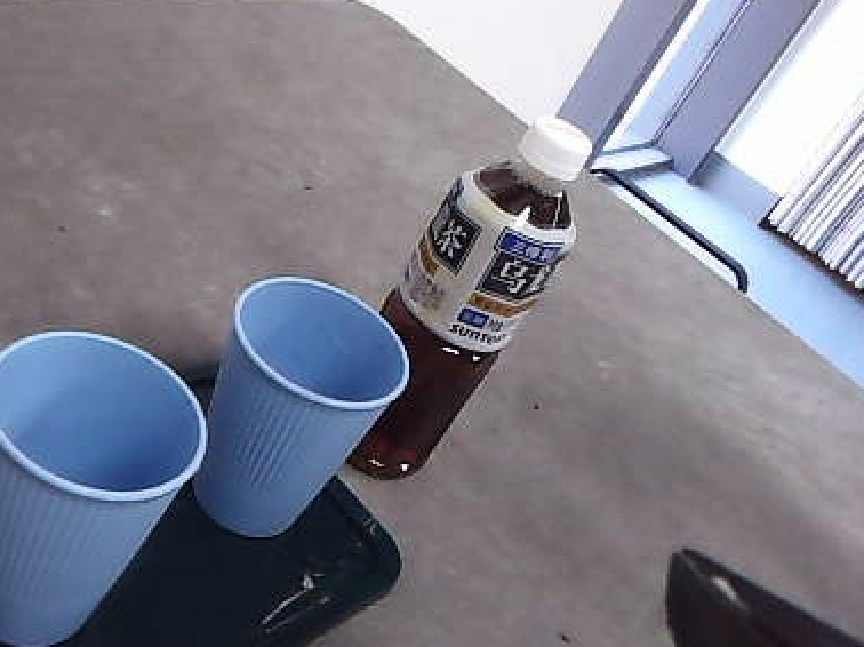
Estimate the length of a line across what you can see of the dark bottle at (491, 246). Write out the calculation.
True span ≈ 21.4 cm
Endpoints: (356, 464), (569, 123)
Span in pixels = sqrt((569 - 356)^2 + (464 - 123)^2) = 402 px
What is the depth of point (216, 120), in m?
0.825
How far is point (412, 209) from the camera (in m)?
0.840
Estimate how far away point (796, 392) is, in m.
0.845
